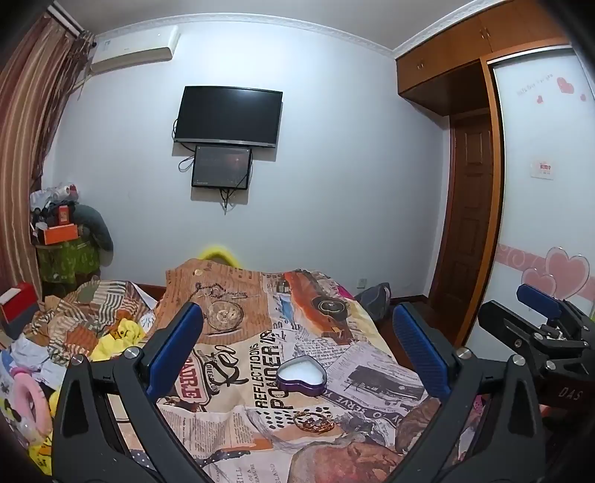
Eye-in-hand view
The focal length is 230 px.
How far does the spot at pixel 442,114 lie from the point of view of this shot?
Options: 5.8 feet | 8.5 feet
Answer:
5.8 feet
What's the distance to the spot at pixel 186,84 from the camera position?
Options: 1.1 feet | 2.7 feet | 4.1 feet | 1.7 feet
Answer:
4.1 feet
the depth at the spot at pixel 351,311?
Options: 2.9 feet | 5.2 feet
Answer:
2.9 feet
How far is the spot at pixel 272,246 from where the picture was taken?
Options: 7.9 feet | 5.5 feet
Answer:
5.5 feet
The spot at pixel 267,317 or the spot at pixel 378,397, which one's closer?
Options: the spot at pixel 267,317 | the spot at pixel 378,397
Answer:
the spot at pixel 378,397
The spot at pixel 475,228 is how far from the camera?
Options: 5.1 feet | 9.9 feet
Answer:
5.1 feet
